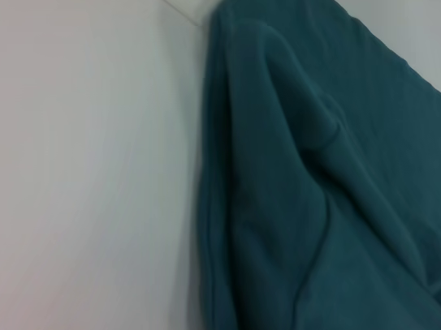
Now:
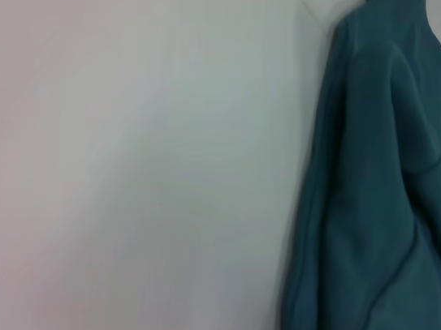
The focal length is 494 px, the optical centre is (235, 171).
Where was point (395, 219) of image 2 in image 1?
[301, 203]
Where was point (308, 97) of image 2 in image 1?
[188, 99]
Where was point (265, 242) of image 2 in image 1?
[158, 268]
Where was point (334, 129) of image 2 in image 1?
[223, 124]
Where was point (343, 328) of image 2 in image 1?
out of view
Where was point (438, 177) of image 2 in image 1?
[342, 147]
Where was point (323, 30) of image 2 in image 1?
[196, 23]
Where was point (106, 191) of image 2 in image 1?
out of view
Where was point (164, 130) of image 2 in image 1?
[1, 183]
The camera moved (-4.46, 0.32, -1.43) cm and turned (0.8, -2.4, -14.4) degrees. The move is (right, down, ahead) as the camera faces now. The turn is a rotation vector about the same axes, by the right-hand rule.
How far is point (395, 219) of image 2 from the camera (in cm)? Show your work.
Same point in image 1: (301, 203)
Lens distortion: small
Without the rotation = (301, 203) rotated by (-0.8, 2.4, 14.4) degrees = (311, 228)
Disparity in x = 311 - 395 = -84 px
Pixels from centre = 311 - 235 = 76 px
Depth = (focal length * move right - pixels from centre * move ahead) / disparity = (494 * (-4.46) - 76 * (-1.43)) / (-84) = (-2203.24 - (-108.68)) / (-84) = -2094.56 / (-84) = 24.9 cm
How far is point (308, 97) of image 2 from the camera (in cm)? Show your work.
Same point in image 1: (188, 99)
Lens distortion: small
Without the rotation = (188, 99) rotated by (-0.8, 2.4, 14.4) degrees = (227, 99)
Disparity in x = 227 - 308 = -81 px
Pixels from centre = 227 - 235 = -8 px
Depth = (focal length * move right - pixels from centre * move ahead) / disparity = (494 * (-4.46) - (-8) * (-1.43)) / (-81) = (-2203.24 - 11.44) / (-81) = -2214.68 / (-81) = 27.3 cm
